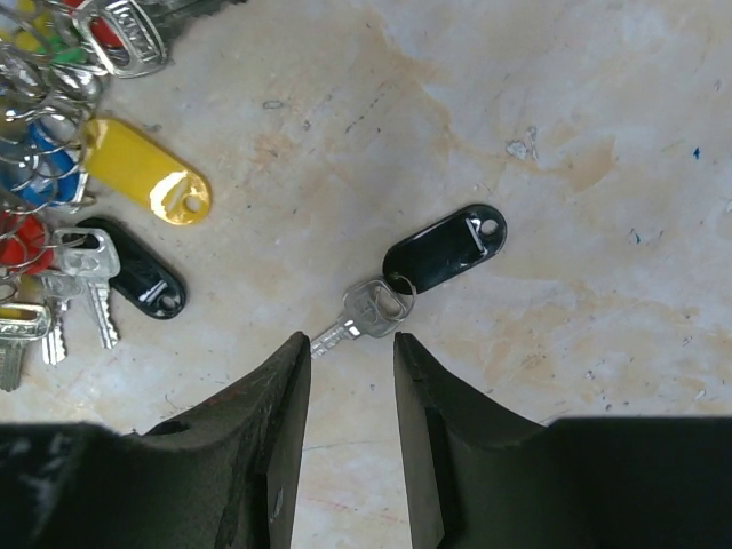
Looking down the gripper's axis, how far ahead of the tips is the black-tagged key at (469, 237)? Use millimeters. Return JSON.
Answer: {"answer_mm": 38}
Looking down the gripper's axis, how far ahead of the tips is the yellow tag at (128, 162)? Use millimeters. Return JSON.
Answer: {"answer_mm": 49}
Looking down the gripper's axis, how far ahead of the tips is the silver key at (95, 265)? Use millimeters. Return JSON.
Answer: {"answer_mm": 32}
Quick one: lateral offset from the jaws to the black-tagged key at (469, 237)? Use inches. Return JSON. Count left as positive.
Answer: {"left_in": -1.7}
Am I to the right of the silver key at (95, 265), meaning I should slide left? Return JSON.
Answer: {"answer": true}
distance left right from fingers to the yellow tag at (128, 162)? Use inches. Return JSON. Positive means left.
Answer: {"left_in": 3.1}
